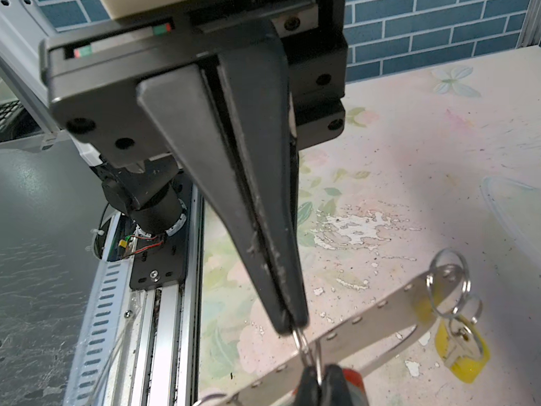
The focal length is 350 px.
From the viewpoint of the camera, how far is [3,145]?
75.9cm

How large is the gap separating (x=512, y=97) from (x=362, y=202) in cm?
36.0

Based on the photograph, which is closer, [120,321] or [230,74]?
[230,74]

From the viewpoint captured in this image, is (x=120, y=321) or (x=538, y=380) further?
(x=120, y=321)

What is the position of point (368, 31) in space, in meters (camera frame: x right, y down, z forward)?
(0.202, -0.326, 0.676)

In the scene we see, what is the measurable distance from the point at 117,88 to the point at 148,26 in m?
0.023

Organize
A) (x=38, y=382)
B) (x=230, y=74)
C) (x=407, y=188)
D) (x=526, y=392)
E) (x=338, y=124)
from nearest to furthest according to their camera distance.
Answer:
(x=230, y=74) < (x=338, y=124) < (x=526, y=392) < (x=38, y=382) < (x=407, y=188)

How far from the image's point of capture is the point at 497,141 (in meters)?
0.524

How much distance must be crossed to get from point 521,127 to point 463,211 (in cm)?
21.0

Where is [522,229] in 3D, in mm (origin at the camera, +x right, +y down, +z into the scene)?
(331, 32, 424)

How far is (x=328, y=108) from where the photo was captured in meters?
0.142

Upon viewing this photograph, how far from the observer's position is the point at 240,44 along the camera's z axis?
102 millimetres

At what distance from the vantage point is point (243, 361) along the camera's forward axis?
0.407m

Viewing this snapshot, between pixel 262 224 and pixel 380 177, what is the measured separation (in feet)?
1.525

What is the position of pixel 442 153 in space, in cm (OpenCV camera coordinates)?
(27.8, -7.4, 53.1)

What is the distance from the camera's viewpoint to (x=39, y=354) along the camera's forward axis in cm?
46.4

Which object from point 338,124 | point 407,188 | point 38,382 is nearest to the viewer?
point 338,124

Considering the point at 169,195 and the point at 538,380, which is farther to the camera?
the point at 169,195

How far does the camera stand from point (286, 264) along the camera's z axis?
95mm

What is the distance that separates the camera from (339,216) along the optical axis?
497 mm

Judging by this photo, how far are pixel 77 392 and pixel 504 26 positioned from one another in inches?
36.94

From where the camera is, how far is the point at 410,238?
0.452 metres

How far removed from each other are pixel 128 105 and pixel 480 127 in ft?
1.980
